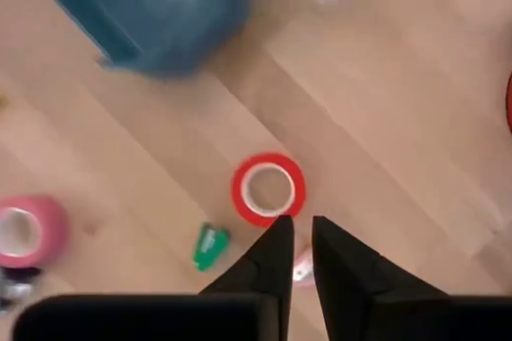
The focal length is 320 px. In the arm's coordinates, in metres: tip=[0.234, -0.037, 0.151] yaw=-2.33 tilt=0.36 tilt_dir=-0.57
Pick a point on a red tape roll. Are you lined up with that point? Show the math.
Red tape roll: pixel (268, 189)
Going straight down, the gripper lands at: (300, 195)
Gap right in the picture ≈ -0.029 m
Gap up in the picture ≈ 0.004 m
Picture right, in the arm's axes = (cos(yaw), sin(yaw)) = (cos(-2.33), sin(-2.33)) = (-0.688, -0.725)
Picture up, in the arm's axes = (-sin(yaw), cos(yaw)) = (0.725, -0.688)
Move = gap right × picture right + gap up × picture up = -0.029 × (-0.688, -0.725) + 0.004 × (0.725, -0.688) = (0.023, 0.018) m
Target = tip + move = (0.234, -0.037) + (0.023, 0.018) = (0.257, -0.019) m
Length of the move = √(0.023² + 0.018²) = 0.029 m
Lined up (within 0.02 m)? 0.029 ≥ 0.02, so no
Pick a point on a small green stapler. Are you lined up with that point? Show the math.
Small green stapler: pixel (210, 244)
Going straight down, the gripper lands at: (300, 195)
Gap right in the picture ≈ -0.077 m
Gap up in the picture ≈ -0.042 m
Picture right, in the arm's axes = (cos(yaw), sin(yaw)) = (cos(-2.33), sin(-2.33)) = (-0.688, -0.725)
Picture up, in the arm's axes = (-sin(yaw), cos(yaw)) = (0.725, -0.688)
Move = gap right × picture right + gap up × picture up = -0.077 × (-0.688, -0.725) + (-0.042) × (0.725, -0.688) = (0.023, 0.085) m
Target = tip + move = (0.234, -0.037) + (0.023, 0.085) = (0.257, 0.048) m
Length of the move = √(0.023² + 0.085²) = 0.088 m
Lined up (within 0.02 m)? 0.088 ≥ 0.02, so no
